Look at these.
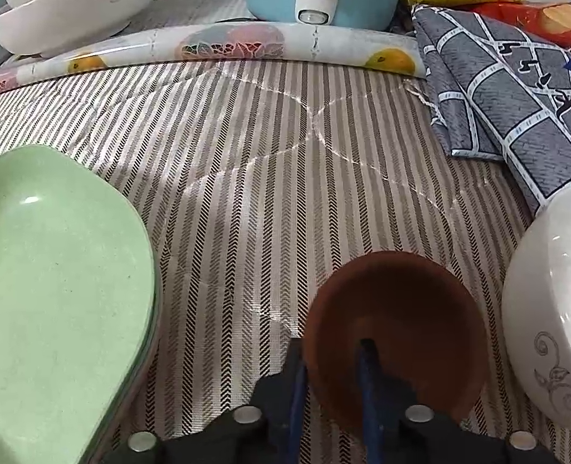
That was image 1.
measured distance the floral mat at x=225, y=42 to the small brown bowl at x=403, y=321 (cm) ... 22.2
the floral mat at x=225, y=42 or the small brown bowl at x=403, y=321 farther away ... floral mat
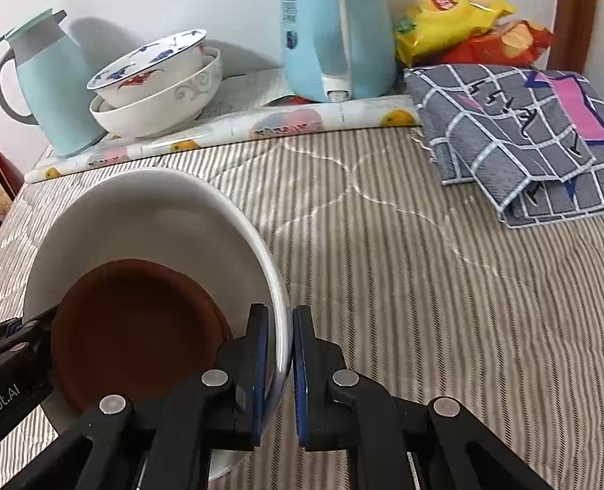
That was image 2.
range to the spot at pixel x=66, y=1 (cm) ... 32.0
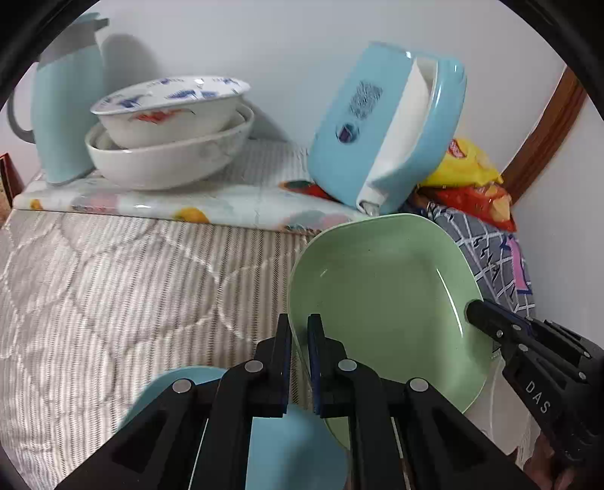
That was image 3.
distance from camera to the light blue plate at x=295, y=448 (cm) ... 11.8
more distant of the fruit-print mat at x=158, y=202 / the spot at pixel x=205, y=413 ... fruit-print mat at x=158, y=202
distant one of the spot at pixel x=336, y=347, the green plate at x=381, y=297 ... green plate at x=381, y=297
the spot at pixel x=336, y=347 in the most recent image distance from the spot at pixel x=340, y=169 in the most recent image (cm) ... 20.3
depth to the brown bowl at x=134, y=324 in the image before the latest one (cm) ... 11.7
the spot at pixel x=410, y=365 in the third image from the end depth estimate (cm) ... 12.5
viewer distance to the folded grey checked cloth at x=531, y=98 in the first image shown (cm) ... 14.8
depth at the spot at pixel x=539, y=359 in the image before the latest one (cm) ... 18.8
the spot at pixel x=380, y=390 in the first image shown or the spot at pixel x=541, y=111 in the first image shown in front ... spot at pixel x=380, y=390 in the first image shown
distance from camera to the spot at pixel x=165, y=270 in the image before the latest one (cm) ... 11.6
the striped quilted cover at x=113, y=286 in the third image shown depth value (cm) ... 15.5
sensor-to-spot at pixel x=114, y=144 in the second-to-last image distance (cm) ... 38.8
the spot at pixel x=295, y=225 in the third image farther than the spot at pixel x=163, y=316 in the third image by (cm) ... 5.9
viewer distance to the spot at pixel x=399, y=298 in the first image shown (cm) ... 12.9
